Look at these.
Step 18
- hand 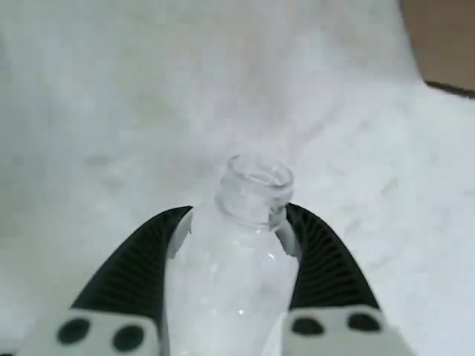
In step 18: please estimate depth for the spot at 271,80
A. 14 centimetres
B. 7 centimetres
A
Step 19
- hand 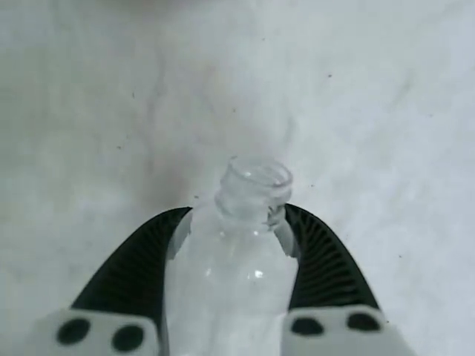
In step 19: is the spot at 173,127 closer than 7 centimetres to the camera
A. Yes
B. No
B
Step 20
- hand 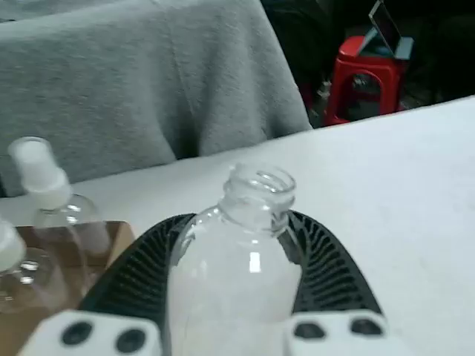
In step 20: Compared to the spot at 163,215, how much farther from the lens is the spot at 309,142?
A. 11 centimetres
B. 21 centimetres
A
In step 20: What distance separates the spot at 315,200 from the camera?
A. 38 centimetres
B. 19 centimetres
A
